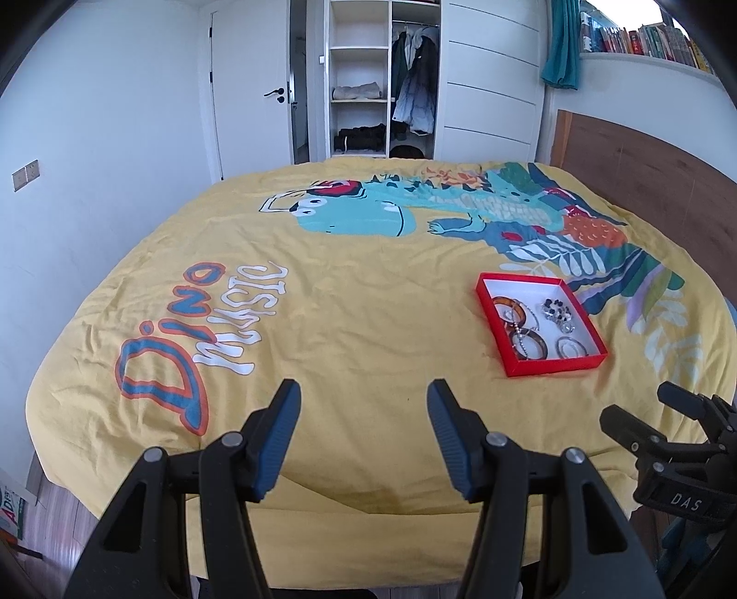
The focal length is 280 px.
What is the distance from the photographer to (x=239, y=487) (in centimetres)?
6.1

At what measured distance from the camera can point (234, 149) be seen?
188.6 cm

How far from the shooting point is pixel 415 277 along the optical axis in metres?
0.544

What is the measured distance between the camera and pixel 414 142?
1897mm

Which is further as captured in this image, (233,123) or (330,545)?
(233,123)

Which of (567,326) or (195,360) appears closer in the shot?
(195,360)

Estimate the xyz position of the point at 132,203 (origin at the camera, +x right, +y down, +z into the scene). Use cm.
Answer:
(-147.1, -67.9, 124.1)

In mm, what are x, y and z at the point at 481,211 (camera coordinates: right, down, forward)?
(365, -312, 797)

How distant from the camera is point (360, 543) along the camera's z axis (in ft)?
0.621

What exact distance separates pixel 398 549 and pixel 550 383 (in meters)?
0.306

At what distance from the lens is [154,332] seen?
39.9 cm

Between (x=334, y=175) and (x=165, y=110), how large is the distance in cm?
160.3

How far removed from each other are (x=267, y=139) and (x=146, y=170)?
0.917m

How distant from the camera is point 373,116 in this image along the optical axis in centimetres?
163.4

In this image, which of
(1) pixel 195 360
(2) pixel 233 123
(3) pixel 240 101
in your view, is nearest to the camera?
(1) pixel 195 360

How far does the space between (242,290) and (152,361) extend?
21.3cm

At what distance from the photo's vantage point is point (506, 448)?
0.233ft
